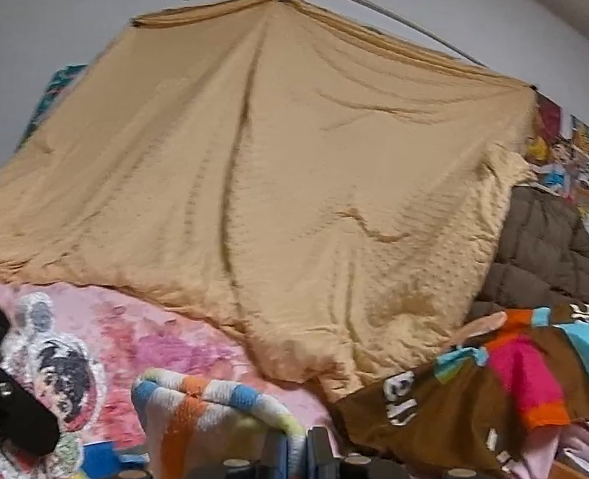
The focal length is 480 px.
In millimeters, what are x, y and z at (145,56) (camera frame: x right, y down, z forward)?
(-439, -566, 1332)

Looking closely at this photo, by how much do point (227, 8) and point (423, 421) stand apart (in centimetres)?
132.5

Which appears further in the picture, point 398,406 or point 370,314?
point 370,314

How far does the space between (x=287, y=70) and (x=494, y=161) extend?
0.645 meters

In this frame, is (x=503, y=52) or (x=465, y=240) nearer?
(x=465, y=240)

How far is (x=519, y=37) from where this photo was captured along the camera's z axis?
1.584m

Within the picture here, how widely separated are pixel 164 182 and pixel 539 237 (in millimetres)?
839

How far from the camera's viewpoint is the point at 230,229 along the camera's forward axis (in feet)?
3.506

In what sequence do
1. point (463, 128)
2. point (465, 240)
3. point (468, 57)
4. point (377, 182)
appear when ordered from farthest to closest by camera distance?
point (468, 57), point (463, 128), point (377, 182), point (465, 240)

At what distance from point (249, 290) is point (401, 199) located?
0.510 metres

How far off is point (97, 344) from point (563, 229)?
98.8cm

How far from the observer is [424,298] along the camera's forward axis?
3.012 ft

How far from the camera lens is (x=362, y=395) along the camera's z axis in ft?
2.478

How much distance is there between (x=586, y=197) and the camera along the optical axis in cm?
154.0

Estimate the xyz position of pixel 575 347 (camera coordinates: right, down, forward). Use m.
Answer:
(0.448, 0.154, 0.654)

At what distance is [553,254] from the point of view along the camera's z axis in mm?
934

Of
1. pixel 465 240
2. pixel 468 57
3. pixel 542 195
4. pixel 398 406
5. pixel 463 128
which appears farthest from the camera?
pixel 468 57

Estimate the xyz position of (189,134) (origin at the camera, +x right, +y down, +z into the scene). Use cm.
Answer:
(-25.8, -26.8, 116.4)

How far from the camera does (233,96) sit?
4.189 feet

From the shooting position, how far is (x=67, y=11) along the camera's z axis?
54.08 inches

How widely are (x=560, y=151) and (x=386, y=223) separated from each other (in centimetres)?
84.5

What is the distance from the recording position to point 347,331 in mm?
993

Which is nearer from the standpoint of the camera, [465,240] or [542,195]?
[465,240]
